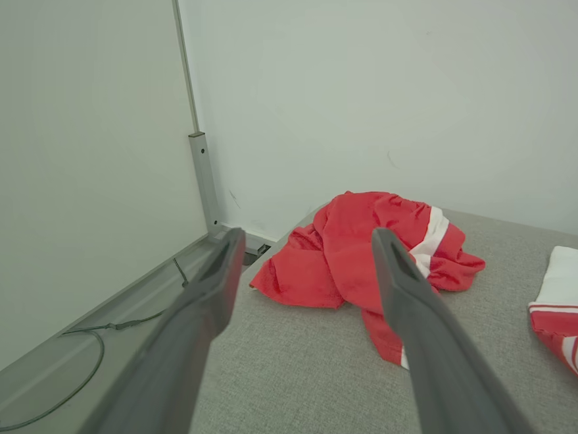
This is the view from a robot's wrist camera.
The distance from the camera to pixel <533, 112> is 480mm.
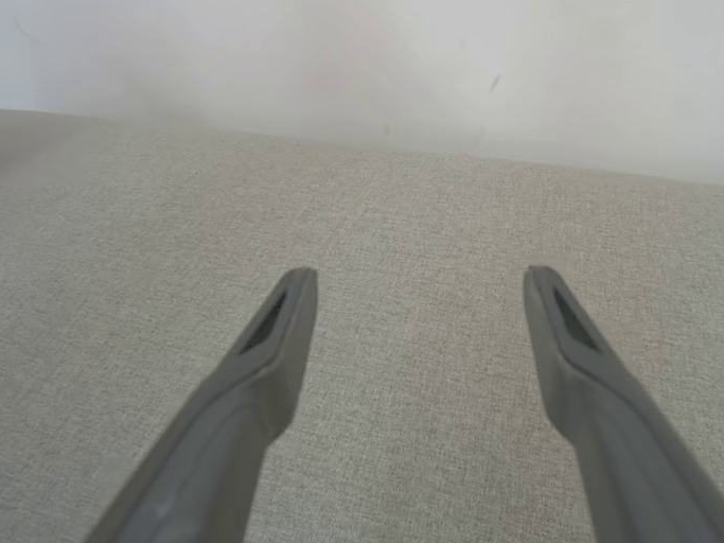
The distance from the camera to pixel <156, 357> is 270mm.
